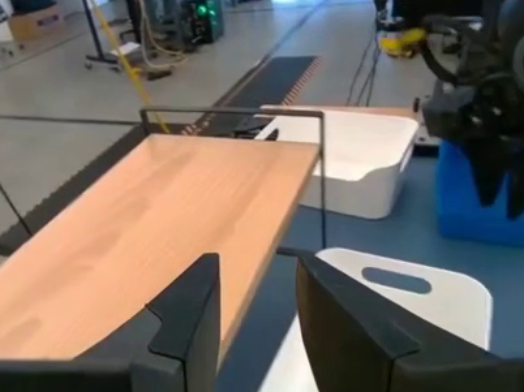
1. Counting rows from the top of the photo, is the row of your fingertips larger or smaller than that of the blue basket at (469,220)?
The row number is larger for the fingertips.
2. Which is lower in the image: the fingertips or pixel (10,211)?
The fingertips are lower in the image.
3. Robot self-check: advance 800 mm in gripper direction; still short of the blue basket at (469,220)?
Nope.
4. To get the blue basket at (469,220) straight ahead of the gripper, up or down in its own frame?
It's down in the gripper's frame.
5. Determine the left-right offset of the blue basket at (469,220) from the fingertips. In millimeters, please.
About 266 mm right.
